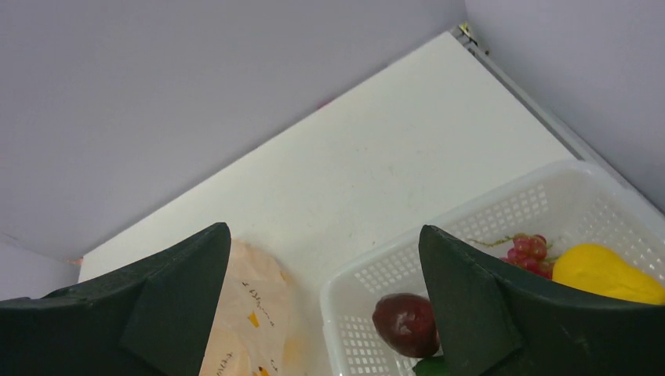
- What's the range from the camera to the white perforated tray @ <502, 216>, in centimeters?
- 40.5 centimeters
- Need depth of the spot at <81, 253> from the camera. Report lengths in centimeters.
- 96.0 centimeters
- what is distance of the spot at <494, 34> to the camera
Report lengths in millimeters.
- 618 millimeters
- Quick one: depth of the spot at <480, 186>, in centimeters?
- 51.0 centimeters
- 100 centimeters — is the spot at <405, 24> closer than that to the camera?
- Yes
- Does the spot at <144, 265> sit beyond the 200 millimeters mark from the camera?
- No
